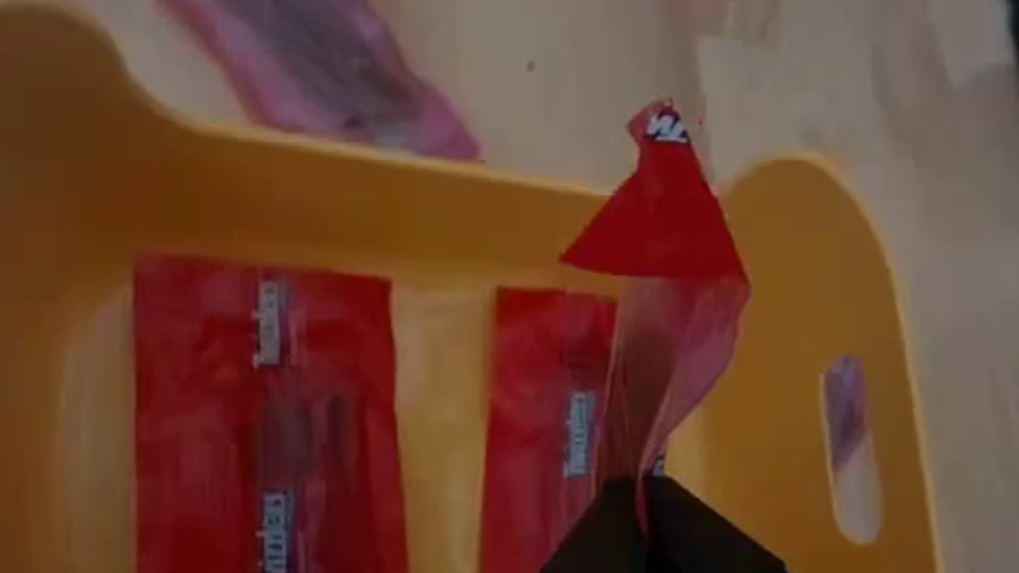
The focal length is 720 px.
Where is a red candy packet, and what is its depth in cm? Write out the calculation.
Position in the image: (274, 558)
Edges: (138, 467), (398, 467)
Size in the image = 398 - 138 = 260 px
Real size ≈ 6.1 cm
Distance from the camera = focal length * real size / size in the image = 720 * 6.1 / 260 = 16.9 cm
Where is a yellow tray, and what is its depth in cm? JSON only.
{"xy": [27, 172], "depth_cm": 13.6}
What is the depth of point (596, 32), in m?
0.261
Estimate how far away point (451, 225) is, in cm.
18.9
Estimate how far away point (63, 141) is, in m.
0.137
